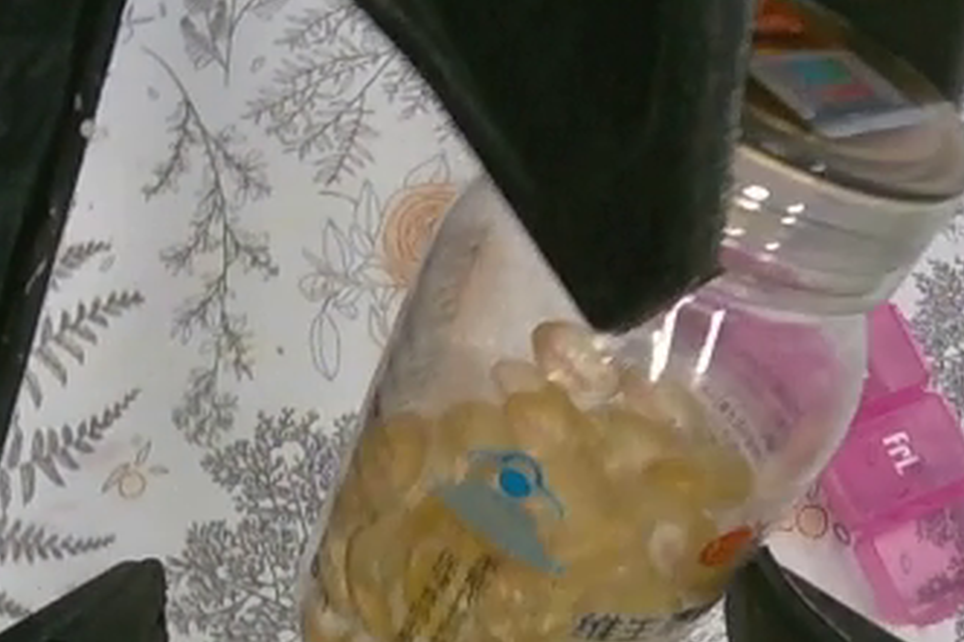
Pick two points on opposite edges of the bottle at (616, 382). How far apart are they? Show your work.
Real span ≈ 4.5 cm
Edges: (429, 250), (787, 504)
Span in pixels = √((787 − 429)² + (504 − 250)²) = 439 px
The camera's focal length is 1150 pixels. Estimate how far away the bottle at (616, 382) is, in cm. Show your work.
Depth = focal length × real span ÷ span in pixels = 1150 × 4.5 ÷ 439 = 11.8 cm
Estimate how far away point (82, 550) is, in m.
0.316
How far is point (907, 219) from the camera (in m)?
0.097
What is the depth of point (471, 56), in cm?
9.4
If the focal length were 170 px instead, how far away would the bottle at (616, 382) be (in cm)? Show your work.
Depth = focal length × real span ÷ span in pixels = 170 × 4.5 ÷ 439 = 1.7 cm
